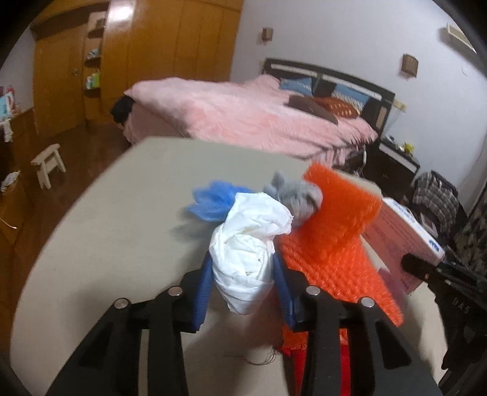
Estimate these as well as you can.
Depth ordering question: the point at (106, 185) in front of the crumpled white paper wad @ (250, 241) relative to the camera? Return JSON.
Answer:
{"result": false}
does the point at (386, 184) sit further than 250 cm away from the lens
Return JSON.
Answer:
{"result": false}
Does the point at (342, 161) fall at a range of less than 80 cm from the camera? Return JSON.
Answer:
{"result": false}
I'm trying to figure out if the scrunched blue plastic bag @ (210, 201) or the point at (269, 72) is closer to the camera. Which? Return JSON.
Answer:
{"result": "scrunched blue plastic bag @ (210, 201)"}
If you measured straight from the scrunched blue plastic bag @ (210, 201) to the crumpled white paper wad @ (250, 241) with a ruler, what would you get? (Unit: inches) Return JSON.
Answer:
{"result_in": 2.9}
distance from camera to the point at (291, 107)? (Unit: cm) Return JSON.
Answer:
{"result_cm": 99.7}
